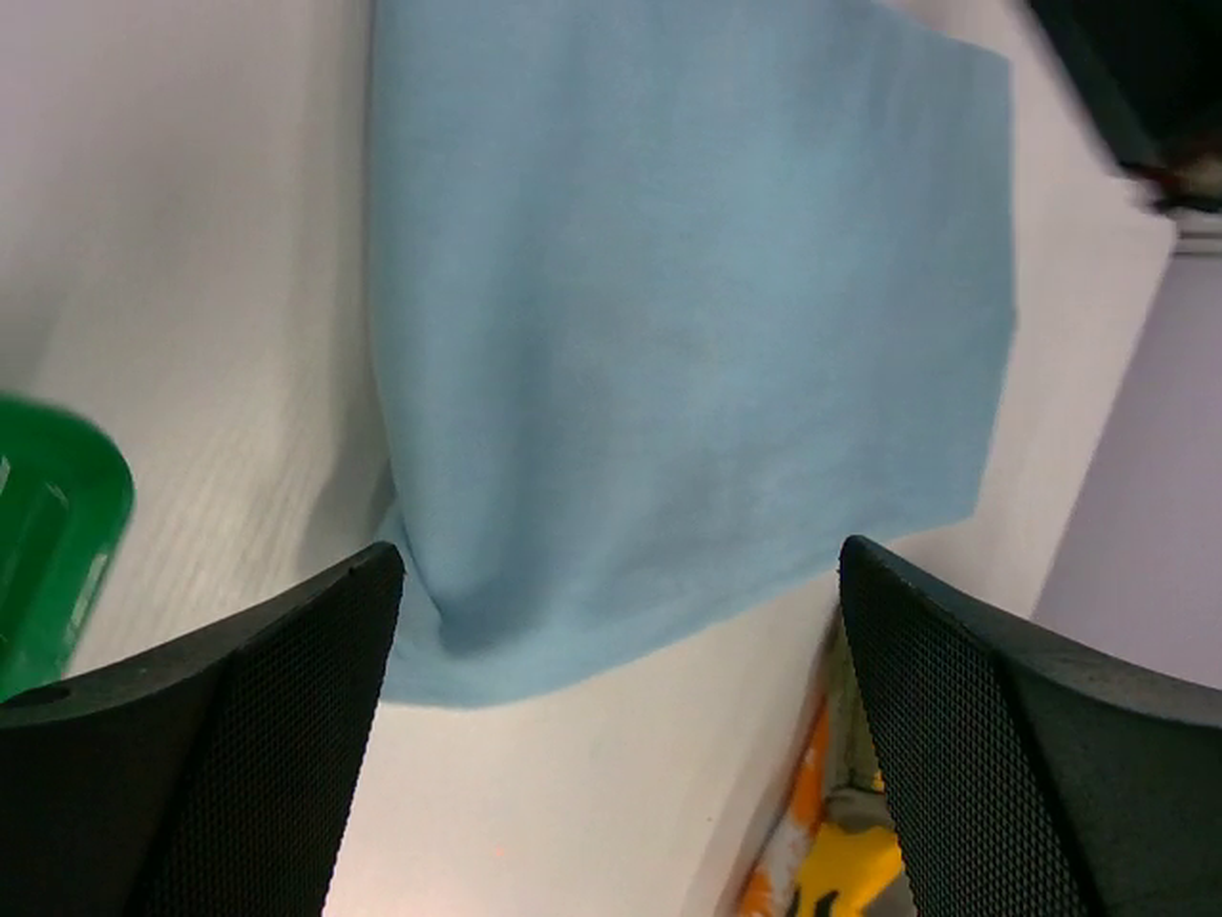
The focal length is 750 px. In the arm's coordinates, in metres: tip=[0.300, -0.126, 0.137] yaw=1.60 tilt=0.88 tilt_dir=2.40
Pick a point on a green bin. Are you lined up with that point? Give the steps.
Green bin: at (48, 516)
Spot straight below the gripper: (380, 443)
Gap right in the picture: about -0.086 m
Gap up in the picture: about 0.007 m (measured in the arm's xy plane; from this camera angle, the point appears below the landing spot)
Picture right, in the arm's axes = (cos(yaw), sin(yaw)) = (cos(1.60), sin(1.60)) = (-0.029, 1.000)
Picture up, in the arm's axes = (-sin(yaw), cos(yaw)) = (-1.000, -0.029)
Move = gap right * picture right + gap up * picture up = -0.086 * (-0.029, 1.000) + 0.007 * (-1.000, -0.029) = (-0.005, -0.086) m
Goal = tip + move = (0.300, -0.126) + (-0.005, -0.086) = (0.295, -0.212) m
Distance to move = sqrt((-0.005)^2 + (-0.086)^2) = 0.086 m
Lined up (within 0.02 m)? 0.086 >= 0.02, so no
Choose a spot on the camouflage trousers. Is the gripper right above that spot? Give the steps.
Camouflage trousers: at (821, 870)
Spot straight below the gripper: (380, 443)
Gap right in the picture: about 0.241 m
Gap up in the picture: about -0.312 m
Picture right, in the arm's axes = (cos(yaw), sin(yaw)) = (cos(1.60), sin(1.60)) = (-0.029, 1.000)
Picture up, in the arm's axes = (-sin(yaw), cos(yaw)) = (-1.000, -0.029)
Move = gap right * picture right + gap up * picture up = 0.241 * (-0.029, 1.000) + (-0.312) * (-1.000, -0.029) = (0.305, 0.250) m
Goal = tip + move = (0.300, -0.126) + (0.305, 0.250) = (0.605, 0.124) m
Distance to move = sqrt(0.305^2 + 0.250^2) = 0.394 m
Lined up (within 0.02 m)? 0.394 >= 0.02, so no
